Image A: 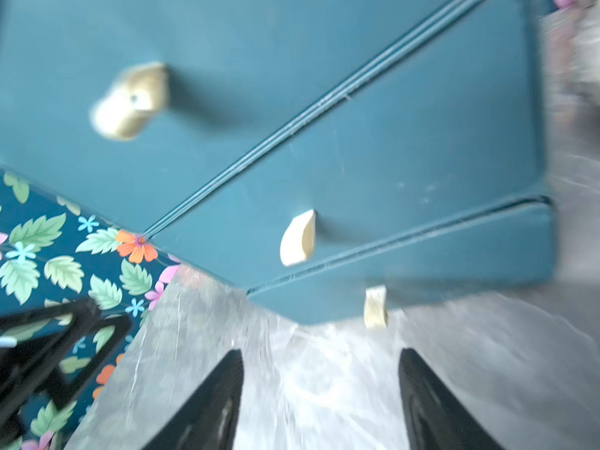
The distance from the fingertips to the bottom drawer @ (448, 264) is 0.089 meters.
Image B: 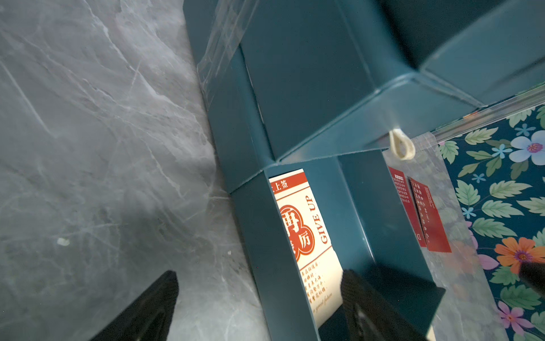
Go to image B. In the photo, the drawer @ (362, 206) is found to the right of the gripper.
